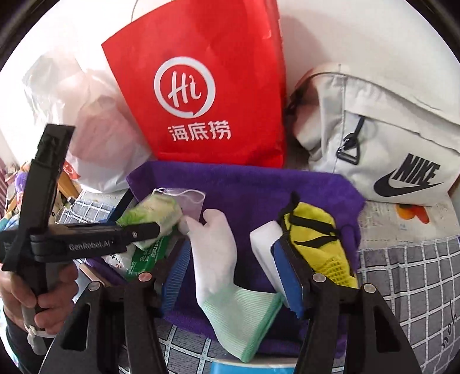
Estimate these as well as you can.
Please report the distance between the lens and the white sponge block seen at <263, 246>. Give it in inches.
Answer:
6.1in from the camera.
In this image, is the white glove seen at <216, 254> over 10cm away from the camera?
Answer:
yes
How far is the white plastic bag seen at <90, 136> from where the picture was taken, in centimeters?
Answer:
The white plastic bag seen at <90, 136> sits about 22.9cm away.
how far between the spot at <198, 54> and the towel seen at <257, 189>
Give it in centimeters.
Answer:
The distance is about 19.0cm.
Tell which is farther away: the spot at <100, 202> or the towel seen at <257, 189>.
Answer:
It's the spot at <100, 202>.
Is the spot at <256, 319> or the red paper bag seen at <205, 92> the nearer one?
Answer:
Looks like the spot at <256, 319>.
